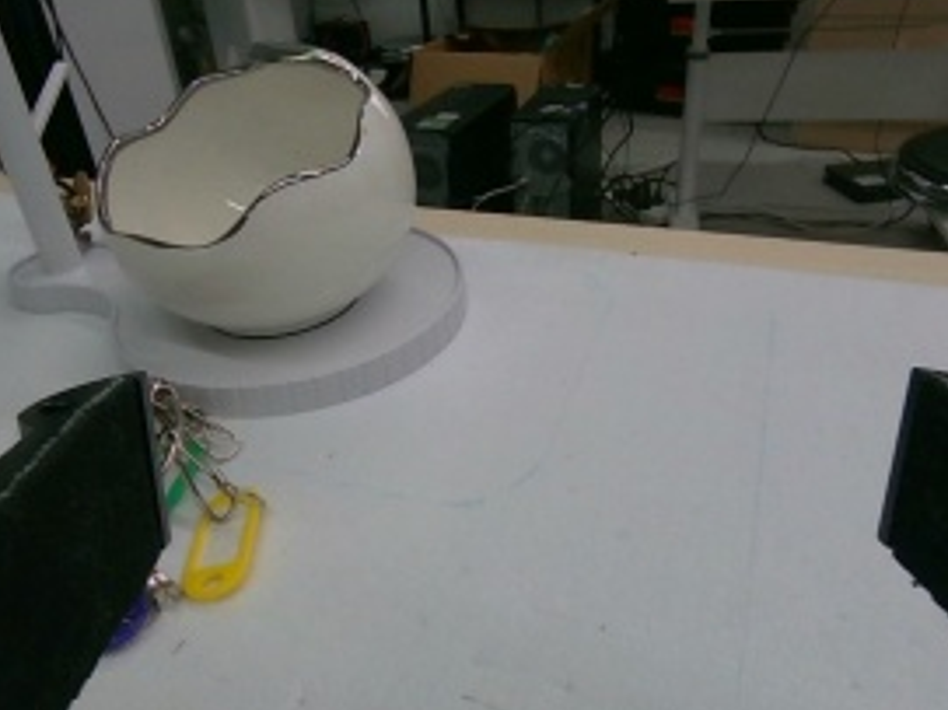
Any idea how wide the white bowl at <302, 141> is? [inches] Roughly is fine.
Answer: 5 inches
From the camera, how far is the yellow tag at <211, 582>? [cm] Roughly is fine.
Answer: 23 centimetres
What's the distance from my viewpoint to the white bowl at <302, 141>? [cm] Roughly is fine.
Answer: 35 centimetres
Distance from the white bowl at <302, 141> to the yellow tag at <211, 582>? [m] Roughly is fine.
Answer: 0.21 metres
